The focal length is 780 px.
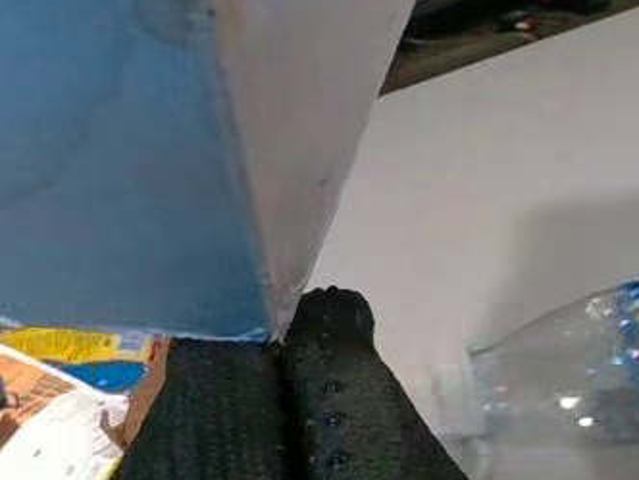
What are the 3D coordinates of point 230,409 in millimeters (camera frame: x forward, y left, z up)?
(73, 9, -16)

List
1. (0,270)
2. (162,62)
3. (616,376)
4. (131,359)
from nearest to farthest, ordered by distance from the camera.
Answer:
(162,62) < (0,270) < (616,376) < (131,359)

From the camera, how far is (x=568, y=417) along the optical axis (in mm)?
256

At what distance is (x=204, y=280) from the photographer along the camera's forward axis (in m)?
0.08

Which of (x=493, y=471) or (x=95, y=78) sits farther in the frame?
(x=493, y=471)

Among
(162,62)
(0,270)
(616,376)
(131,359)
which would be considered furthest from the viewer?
(131,359)

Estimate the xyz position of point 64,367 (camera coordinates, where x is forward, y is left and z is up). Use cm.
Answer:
(32.6, 11.1, -5.5)

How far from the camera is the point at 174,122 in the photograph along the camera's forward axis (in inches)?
2.59

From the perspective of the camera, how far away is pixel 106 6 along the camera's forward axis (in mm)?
59

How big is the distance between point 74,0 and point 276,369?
4.3 centimetres

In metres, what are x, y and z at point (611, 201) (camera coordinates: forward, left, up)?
(0.431, -0.151, 0.020)

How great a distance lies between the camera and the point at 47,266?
0.268ft

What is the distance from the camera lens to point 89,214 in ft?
0.24

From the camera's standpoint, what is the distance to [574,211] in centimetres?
43.3

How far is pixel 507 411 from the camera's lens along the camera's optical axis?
26.1 cm

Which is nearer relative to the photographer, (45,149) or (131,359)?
(45,149)

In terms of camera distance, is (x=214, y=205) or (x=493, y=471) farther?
(x=493, y=471)

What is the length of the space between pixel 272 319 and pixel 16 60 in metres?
0.04

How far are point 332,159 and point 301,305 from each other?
0.70 inches

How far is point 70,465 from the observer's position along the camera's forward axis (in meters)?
0.25
